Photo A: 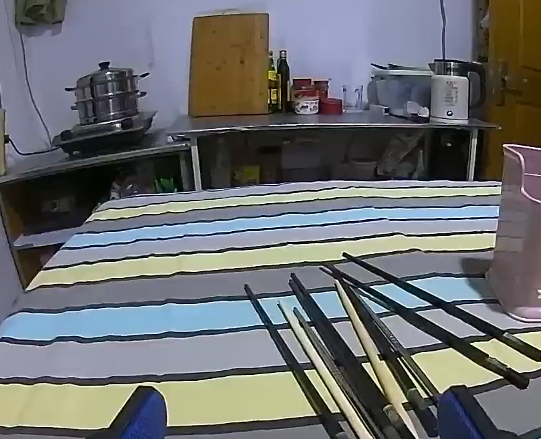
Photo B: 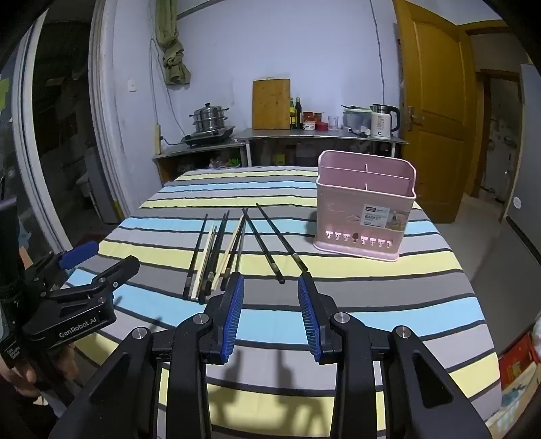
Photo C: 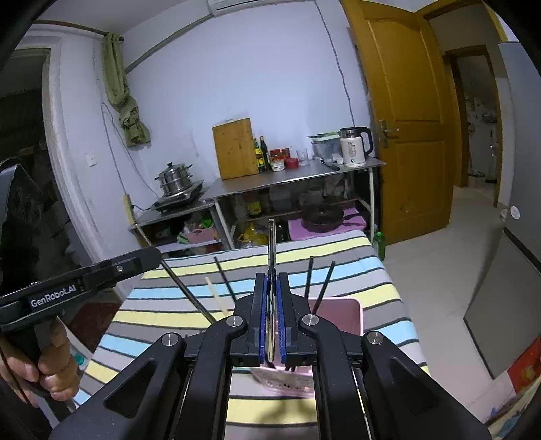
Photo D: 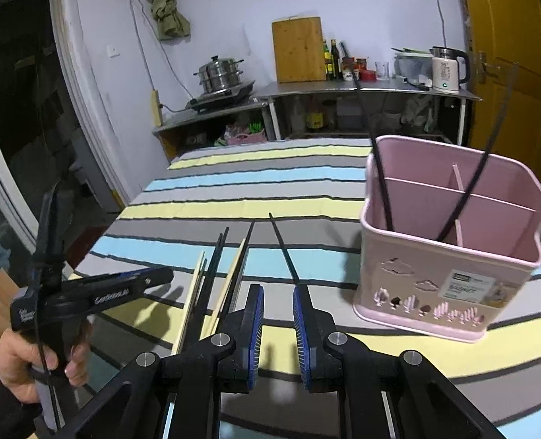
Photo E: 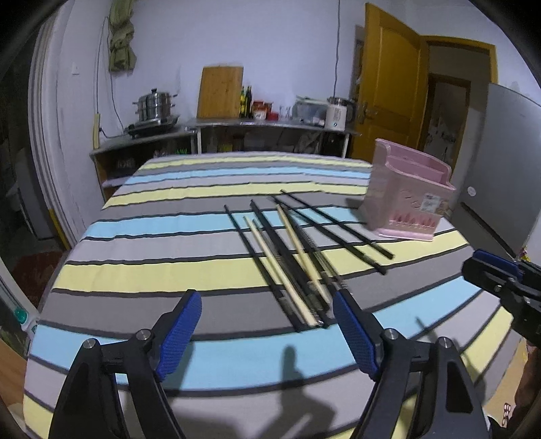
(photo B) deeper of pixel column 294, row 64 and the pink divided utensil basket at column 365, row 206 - pixel column 294, row 64
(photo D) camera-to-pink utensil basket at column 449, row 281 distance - 13 cm
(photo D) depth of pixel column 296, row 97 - 134 cm
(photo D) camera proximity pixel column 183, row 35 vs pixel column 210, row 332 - pixel column 210, row 332
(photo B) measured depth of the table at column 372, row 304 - 23 cm
